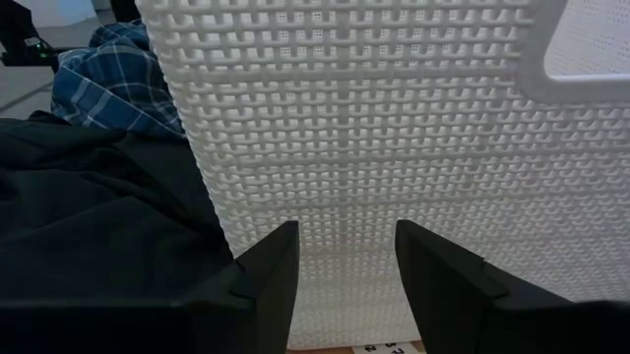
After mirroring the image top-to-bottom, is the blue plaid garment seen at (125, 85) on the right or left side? left
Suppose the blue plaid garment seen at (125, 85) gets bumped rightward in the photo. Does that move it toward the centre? yes
